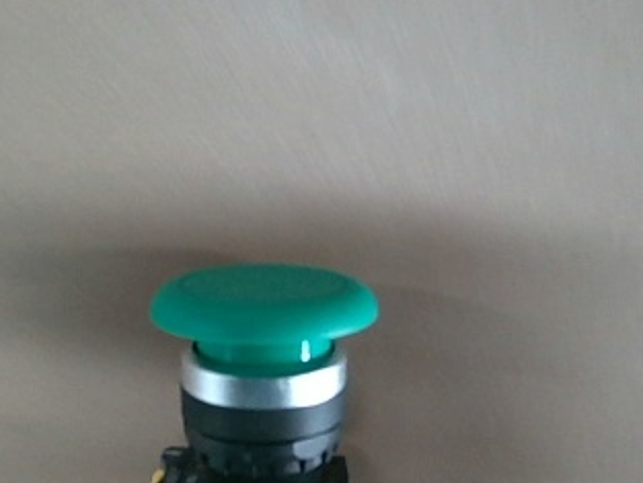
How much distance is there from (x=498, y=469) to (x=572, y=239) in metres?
0.05

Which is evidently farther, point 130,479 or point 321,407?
point 130,479

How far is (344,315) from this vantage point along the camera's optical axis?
13.2 centimetres

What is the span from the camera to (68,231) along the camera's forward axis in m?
0.17

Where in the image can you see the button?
(259, 438)

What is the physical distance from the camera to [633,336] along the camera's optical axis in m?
0.17

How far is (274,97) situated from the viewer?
167 mm

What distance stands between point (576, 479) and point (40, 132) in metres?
0.14

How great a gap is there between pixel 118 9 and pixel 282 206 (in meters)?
0.05

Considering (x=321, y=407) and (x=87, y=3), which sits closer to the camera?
(x=321, y=407)

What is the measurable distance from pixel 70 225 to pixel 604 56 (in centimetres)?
11.6

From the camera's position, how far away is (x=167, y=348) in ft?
0.56

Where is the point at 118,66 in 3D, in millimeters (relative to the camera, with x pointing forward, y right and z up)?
(167, -42, 35)

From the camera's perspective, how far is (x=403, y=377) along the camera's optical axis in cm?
17.1

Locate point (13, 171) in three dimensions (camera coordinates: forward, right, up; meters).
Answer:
(0.169, -0.065, 0.015)

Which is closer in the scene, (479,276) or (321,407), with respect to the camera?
(321,407)

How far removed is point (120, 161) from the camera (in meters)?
0.17

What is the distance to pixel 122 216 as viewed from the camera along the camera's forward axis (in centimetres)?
17.0
